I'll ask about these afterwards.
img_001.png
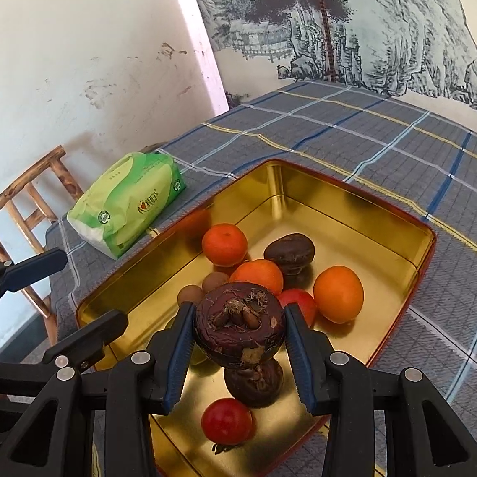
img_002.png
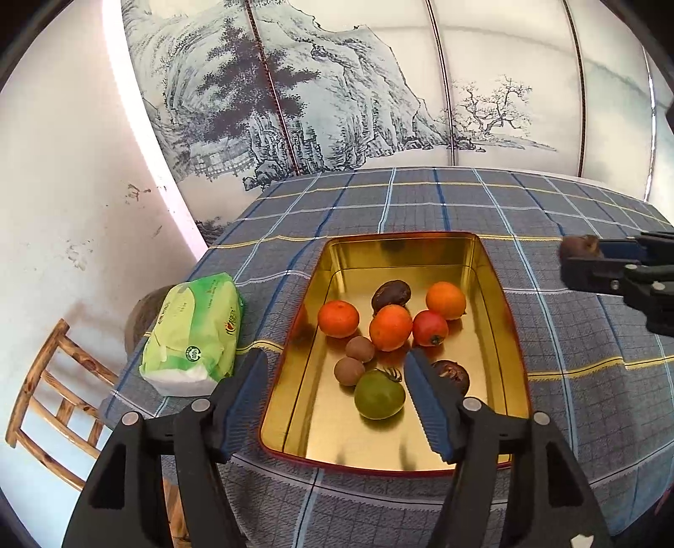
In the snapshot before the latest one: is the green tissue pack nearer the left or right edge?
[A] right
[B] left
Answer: B
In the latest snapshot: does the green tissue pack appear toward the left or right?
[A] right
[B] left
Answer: B
